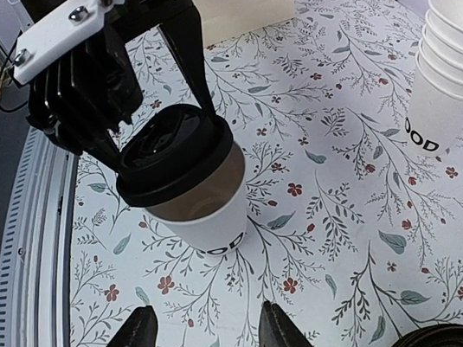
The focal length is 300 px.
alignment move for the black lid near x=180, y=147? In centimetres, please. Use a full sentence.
In the plane normal to the approach direction, the tool must move to align with the black lid near x=180, y=147 by 1.3 centimetres to the left and 2.7 centimetres up.
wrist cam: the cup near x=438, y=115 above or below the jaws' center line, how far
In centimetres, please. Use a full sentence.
In the gripper's frame, the cup near x=438, y=115 sits relative to its pointing line, up or down, at 3.8 centimetres up.
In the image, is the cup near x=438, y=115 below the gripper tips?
No.
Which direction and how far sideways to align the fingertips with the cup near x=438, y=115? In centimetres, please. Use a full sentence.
I need to move sideways to line up with the cup near x=438, y=115, and the move is 23.7 centimetres to the right.
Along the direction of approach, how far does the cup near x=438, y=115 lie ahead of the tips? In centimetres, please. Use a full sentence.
The fingertips would draw even with the cup near x=438, y=115 after a forward move of 16.5 centimetres.
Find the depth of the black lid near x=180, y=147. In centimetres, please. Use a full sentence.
The camera is separated from the black lid near x=180, y=147 by 16.6 centimetres.
